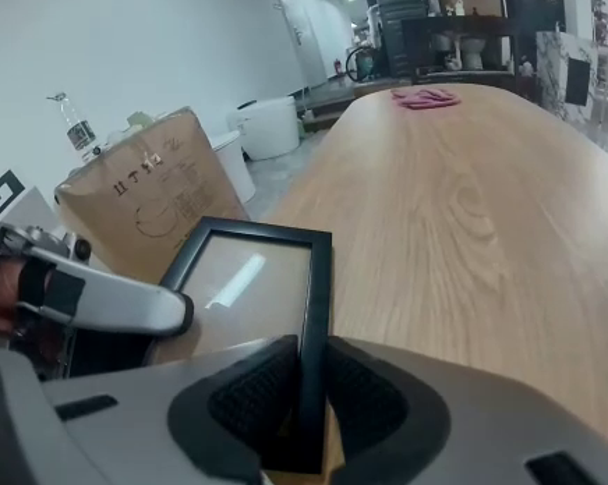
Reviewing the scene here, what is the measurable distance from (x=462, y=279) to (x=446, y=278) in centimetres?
1.0

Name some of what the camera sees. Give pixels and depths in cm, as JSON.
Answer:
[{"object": "table", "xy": [495, 205], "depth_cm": 14.4}]

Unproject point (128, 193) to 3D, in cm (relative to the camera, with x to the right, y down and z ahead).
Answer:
(-54.2, -15.0, 53.6)

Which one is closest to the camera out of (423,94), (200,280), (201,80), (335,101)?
(200,280)

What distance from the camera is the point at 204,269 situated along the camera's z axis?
0.477 feet

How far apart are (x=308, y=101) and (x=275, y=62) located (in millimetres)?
724

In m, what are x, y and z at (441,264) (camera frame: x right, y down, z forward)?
(0.094, 0.015, 0.129)

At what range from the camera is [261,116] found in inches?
60.96

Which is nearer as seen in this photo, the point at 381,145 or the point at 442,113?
the point at 381,145

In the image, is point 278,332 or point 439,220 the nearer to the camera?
point 278,332

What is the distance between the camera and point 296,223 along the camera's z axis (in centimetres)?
21.3

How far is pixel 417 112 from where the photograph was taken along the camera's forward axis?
14.60 inches

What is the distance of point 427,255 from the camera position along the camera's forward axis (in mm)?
137

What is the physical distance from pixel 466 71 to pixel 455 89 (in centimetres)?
151.6

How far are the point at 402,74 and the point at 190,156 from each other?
245.5cm

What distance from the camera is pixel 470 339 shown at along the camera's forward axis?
0.09 meters

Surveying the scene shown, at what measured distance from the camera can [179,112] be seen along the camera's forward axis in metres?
0.65

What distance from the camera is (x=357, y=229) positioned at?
0.18m
